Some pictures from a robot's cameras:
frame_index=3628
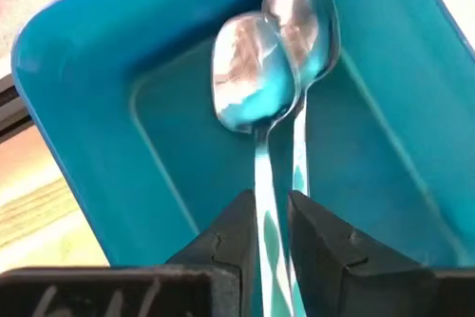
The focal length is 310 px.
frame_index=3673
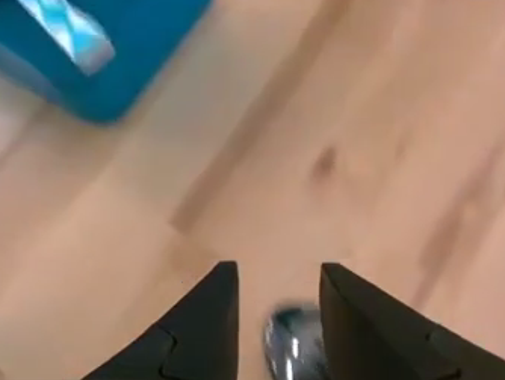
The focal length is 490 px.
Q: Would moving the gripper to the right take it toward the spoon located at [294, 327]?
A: Yep.
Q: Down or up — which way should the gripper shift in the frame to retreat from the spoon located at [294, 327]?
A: up
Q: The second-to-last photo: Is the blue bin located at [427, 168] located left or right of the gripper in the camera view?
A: right
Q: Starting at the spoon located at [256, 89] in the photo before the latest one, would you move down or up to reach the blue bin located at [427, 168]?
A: down
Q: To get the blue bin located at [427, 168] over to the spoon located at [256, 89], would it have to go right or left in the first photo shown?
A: left
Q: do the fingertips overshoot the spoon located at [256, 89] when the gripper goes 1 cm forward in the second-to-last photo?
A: Nope.
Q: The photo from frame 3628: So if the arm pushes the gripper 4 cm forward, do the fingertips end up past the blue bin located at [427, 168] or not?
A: Yep.
